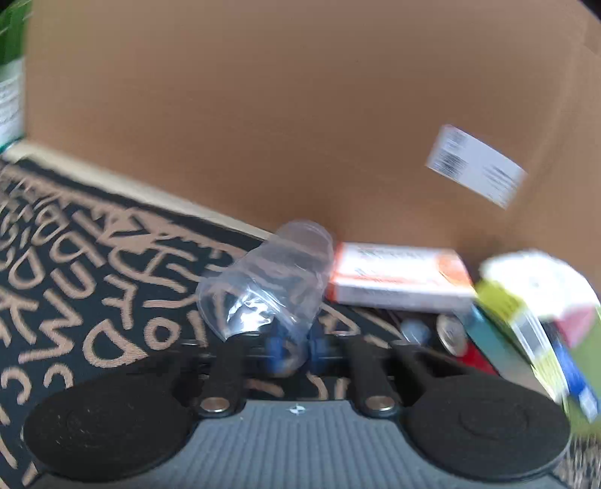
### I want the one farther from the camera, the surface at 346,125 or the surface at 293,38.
The surface at 346,125

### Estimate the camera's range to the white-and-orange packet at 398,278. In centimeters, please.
~21.3cm

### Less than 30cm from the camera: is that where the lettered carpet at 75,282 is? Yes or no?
Yes

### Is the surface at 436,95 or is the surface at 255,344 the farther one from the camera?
The surface at 436,95

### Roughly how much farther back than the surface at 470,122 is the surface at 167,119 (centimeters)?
~3.4cm

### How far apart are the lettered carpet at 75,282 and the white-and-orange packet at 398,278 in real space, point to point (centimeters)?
~24.8cm

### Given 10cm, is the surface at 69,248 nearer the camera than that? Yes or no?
No

